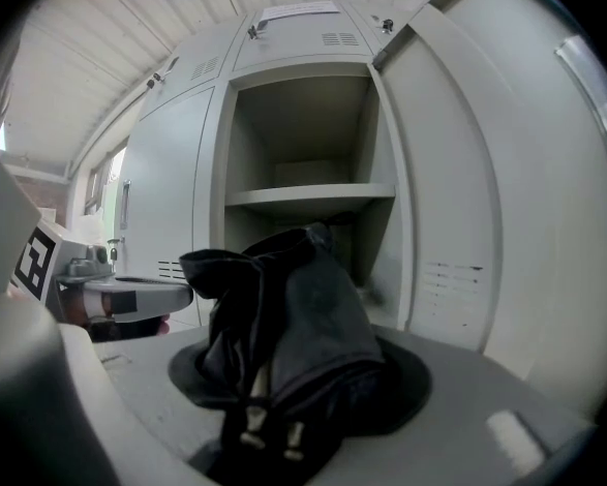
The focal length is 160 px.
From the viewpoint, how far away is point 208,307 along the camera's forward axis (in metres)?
0.192

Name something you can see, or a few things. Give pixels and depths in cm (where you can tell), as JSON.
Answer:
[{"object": "shelf", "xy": [312, 193], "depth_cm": 22.8}, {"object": "umbrella", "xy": [298, 319]}]

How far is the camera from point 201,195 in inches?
7.41

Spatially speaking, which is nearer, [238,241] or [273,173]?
[238,241]

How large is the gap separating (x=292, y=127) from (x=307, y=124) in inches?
1.72

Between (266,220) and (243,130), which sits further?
(266,220)

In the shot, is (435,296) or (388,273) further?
(388,273)

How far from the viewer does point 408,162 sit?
15.7 centimetres

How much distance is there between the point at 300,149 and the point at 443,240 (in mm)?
500

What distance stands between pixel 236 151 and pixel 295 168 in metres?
0.328

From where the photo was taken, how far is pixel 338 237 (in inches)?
22.38

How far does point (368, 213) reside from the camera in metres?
0.354

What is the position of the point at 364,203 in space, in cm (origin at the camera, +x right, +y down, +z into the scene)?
(12.0, -7.8, 29.0)

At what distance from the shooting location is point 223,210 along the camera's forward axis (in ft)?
0.691

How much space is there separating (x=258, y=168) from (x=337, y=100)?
0.267m

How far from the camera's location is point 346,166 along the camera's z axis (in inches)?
21.89

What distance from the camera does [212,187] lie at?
0.622 ft

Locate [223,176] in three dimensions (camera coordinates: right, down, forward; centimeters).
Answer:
(-11.9, -10.0, 20.7)
